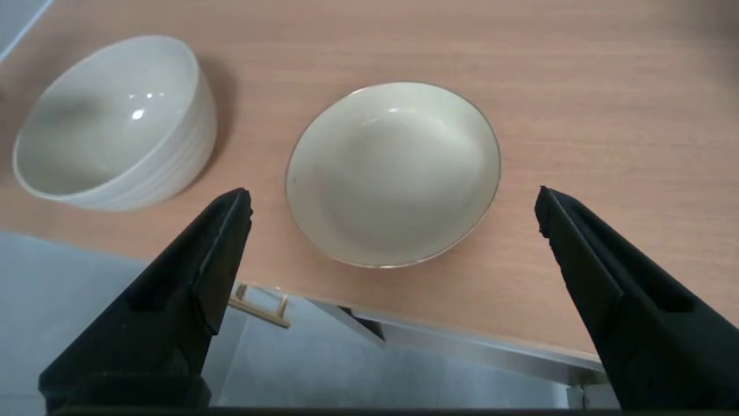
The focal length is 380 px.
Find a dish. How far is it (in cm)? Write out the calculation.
Pixel: (393, 173)
Endpoints: (286, 175), (500, 175)
Size in pixels = 500 − 286 = 214 px
True size ≈ 14.3 cm
Distance = focal length × true size / size in pixels = 380 × 14.3 / 214 = 25.4 cm
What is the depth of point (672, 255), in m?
0.21
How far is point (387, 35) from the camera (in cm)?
35.6
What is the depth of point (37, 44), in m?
0.49
